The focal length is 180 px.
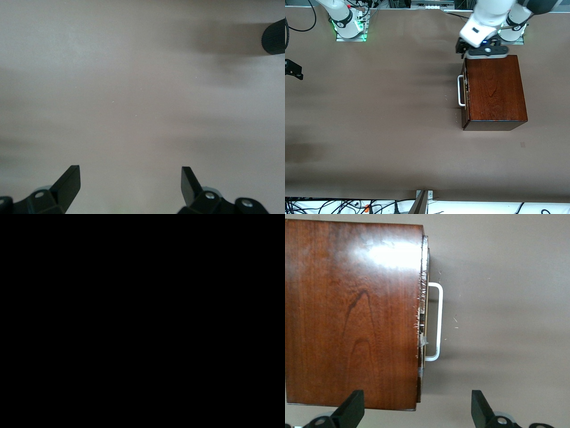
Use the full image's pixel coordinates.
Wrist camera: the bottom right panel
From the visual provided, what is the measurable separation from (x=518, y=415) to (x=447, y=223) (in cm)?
61.6

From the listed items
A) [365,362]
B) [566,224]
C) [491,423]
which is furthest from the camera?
[566,224]

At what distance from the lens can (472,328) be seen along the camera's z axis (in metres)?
0.54

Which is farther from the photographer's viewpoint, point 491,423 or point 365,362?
point 365,362

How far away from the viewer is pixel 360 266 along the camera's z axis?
0.32 metres

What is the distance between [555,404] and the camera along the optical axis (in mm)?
555

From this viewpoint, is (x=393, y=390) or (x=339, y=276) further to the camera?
(x=393, y=390)

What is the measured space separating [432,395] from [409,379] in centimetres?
25.8

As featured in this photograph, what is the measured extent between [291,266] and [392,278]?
0.18 metres

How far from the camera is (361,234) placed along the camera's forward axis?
0.32 meters

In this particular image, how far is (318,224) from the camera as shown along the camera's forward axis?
0.32m

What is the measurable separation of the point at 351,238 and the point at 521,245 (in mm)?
439

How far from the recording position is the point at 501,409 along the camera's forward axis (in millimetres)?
565

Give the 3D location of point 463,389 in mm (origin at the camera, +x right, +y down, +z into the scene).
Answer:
(113, 214, 562)

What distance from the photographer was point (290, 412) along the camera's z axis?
0.60 meters

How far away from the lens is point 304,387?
355 millimetres

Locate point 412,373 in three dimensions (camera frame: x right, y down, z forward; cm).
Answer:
(-2.9, 9.8, 34.4)
